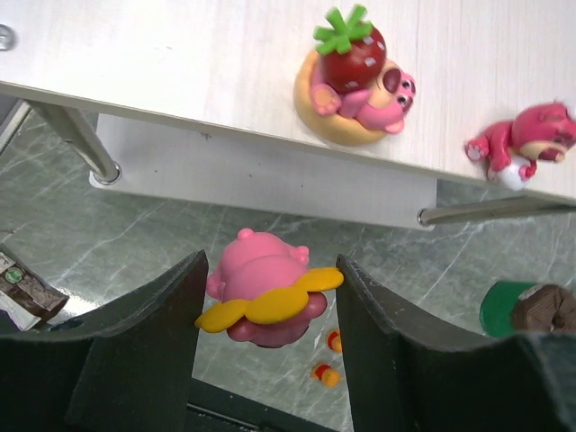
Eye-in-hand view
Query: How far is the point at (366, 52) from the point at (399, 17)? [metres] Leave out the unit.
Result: 0.101
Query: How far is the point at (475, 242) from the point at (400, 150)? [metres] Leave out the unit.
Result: 0.550
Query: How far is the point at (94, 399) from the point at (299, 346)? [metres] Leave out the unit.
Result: 0.515
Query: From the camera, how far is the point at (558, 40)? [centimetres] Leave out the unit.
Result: 27.0
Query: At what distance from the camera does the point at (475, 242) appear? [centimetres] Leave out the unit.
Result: 67.3
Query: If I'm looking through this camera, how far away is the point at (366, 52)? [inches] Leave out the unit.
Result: 5.9
